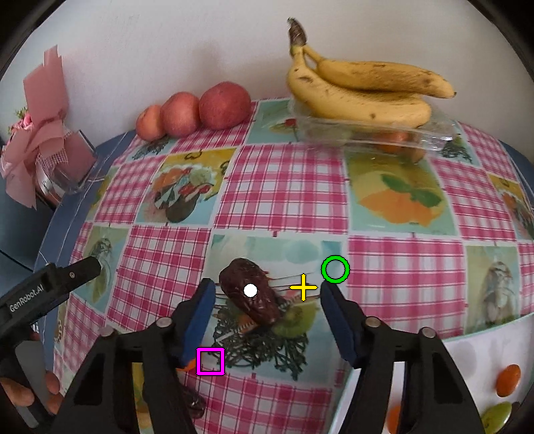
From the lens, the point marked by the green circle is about 153 millimetres away.
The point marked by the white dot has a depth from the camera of 135 millimetres.
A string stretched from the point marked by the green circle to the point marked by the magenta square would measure 126 millimetres.
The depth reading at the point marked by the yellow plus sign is 153 millimetres.
